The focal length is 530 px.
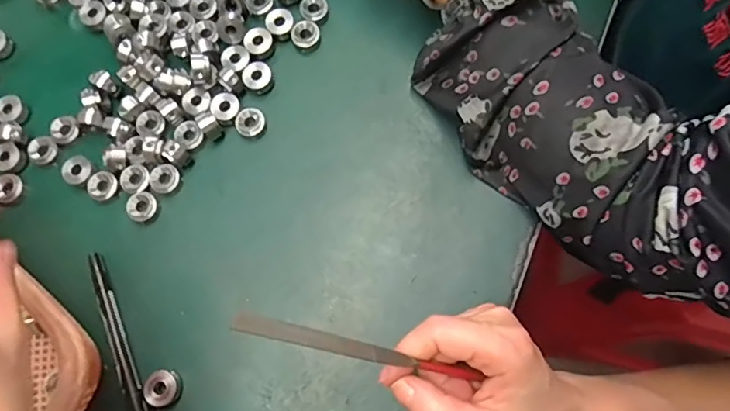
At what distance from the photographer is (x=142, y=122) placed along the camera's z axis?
13.98 inches

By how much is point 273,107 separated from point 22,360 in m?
0.217

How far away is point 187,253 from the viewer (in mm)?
342

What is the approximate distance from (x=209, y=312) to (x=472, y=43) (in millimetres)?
227

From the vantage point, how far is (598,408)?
0.927ft

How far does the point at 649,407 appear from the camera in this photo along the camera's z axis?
29.0 cm

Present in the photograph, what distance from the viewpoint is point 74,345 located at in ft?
0.850

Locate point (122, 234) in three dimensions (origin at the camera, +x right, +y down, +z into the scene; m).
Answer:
(-0.159, 0.019, 0.347)

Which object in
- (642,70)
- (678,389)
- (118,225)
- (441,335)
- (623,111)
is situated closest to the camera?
(441,335)

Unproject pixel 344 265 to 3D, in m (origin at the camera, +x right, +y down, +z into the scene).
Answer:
(-0.013, 0.038, 0.332)

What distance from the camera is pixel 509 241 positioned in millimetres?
326

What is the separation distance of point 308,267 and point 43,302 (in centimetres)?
14.3

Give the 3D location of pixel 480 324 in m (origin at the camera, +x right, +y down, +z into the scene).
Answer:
(0.055, 0.057, 0.253)

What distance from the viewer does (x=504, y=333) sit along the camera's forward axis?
248 millimetres

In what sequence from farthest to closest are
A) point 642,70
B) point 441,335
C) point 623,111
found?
1. point 642,70
2. point 623,111
3. point 441,335

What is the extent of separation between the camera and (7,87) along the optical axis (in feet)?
1.257

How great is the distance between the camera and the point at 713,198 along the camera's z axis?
0.239 m

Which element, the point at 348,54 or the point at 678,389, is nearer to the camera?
the point at 678,389

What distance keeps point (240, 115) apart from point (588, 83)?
0.213 m

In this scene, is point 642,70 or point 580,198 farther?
point 642,70

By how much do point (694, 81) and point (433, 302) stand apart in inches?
8.29

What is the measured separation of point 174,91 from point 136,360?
17.5 centimetres

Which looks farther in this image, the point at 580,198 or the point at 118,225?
the point at 118,225
